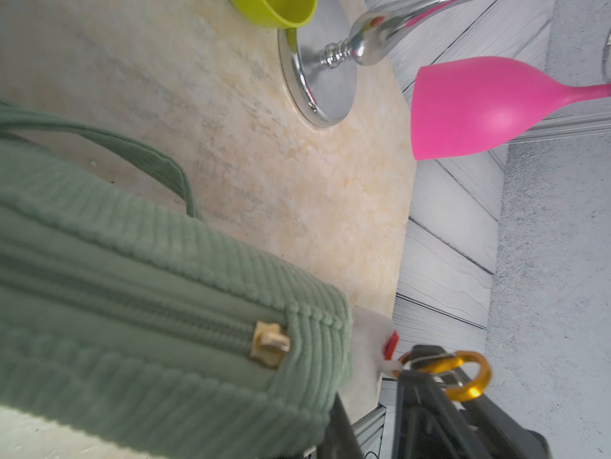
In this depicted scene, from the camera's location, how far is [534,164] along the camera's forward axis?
2.142 ft

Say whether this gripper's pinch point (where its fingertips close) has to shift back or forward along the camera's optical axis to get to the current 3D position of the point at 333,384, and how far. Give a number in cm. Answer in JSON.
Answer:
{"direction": "back", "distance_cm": 2.6}

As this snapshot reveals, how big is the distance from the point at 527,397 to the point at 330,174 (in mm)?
628

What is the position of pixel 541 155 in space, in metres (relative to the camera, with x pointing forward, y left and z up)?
(0.649, -0.579, 0.170)

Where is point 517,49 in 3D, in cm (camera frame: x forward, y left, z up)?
(50.8, -40.0, 31.7)

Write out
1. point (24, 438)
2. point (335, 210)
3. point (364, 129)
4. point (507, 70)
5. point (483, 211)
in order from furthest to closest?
point (483, 211) > point (364, 129) > point (335, 210) > point (507, 70) > point (24, 438)

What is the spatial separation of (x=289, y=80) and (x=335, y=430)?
319 millimetres

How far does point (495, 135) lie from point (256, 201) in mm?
234

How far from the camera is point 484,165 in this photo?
0.690 metres

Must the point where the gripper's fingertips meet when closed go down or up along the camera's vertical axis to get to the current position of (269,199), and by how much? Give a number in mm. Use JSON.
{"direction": "up", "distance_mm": 87}

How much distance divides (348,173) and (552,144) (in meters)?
0.565

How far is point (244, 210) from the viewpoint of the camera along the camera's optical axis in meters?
0.275

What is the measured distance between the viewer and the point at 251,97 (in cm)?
27.1

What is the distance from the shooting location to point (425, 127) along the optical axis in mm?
241

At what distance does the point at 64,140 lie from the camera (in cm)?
15.7

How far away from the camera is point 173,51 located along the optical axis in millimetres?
207

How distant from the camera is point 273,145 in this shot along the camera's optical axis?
303mm

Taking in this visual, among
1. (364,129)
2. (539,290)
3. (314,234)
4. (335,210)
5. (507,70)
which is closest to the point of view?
(507,70)

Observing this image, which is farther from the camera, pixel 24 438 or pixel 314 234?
pixel 314 234

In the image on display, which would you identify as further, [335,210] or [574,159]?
[574,159]

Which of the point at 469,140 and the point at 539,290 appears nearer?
the point at 469,140

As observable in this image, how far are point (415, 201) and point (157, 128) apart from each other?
0.688 m

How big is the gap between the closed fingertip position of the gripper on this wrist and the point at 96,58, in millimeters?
220

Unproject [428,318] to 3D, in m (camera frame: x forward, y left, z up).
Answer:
(0.682, -0.328, -0.225)

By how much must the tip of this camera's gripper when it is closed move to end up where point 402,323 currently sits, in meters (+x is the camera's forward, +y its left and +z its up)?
(0.618, -0.272, -0.193)

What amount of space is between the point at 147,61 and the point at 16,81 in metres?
0.077

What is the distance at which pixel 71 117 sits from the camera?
159mm
